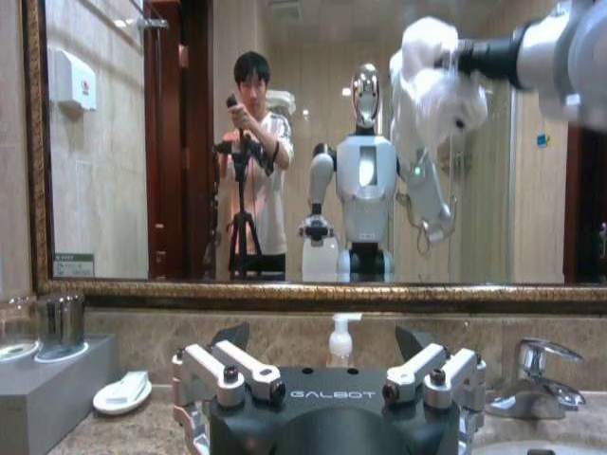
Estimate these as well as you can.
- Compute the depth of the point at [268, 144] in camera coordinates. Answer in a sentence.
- The point at [268, 144] sits 70.0 cm from the camera.
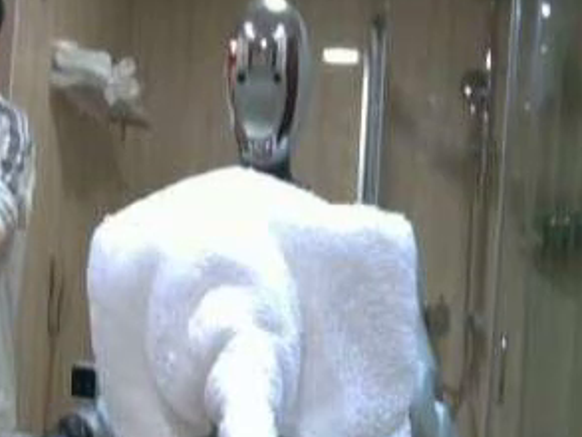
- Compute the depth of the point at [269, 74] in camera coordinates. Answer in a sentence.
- The point at [269, 74] sits 104.0 cm from the camera.
